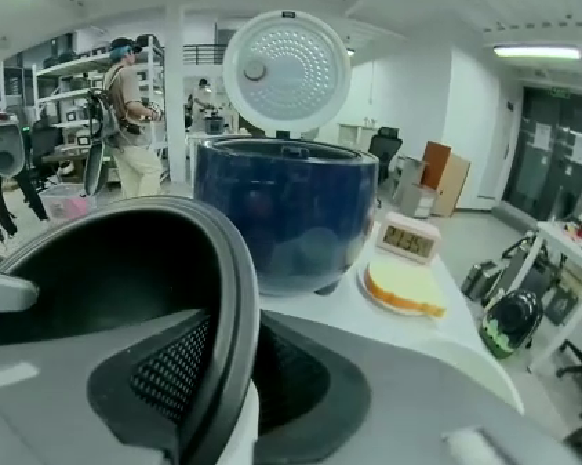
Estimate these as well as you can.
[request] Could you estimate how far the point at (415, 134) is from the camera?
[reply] 295.8 cm
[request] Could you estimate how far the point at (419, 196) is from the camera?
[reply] 261.7 cm
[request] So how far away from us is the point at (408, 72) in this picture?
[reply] 272.1 cm
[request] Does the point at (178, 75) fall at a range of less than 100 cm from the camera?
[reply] nope
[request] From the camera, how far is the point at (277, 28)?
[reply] 31.7 cm
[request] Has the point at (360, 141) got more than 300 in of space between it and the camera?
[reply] nope
